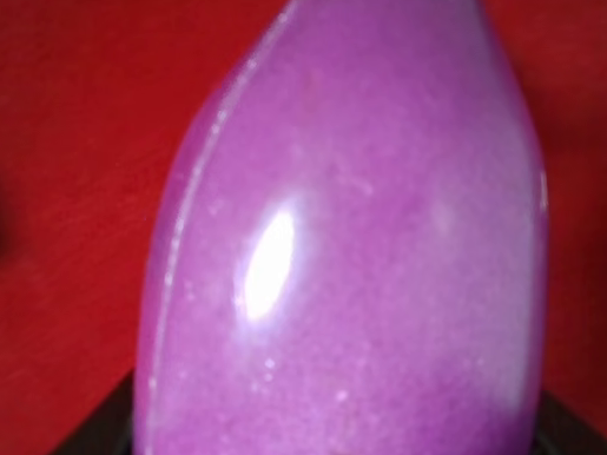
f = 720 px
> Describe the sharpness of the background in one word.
Blurry
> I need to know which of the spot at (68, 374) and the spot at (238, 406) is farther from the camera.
the spot at (68, 374)
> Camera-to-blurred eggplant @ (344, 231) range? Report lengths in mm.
roughly 69 millimeters
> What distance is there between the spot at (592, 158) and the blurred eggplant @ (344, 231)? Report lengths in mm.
roughly 261 millimeters
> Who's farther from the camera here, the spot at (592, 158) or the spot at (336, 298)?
the spot at (592, 158)
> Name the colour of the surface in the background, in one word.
Red
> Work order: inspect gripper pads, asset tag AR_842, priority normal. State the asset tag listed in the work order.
Asset tag AR_842
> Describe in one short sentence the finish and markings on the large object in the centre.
It is smooth and glossy with small pale specks and a bright highlight.
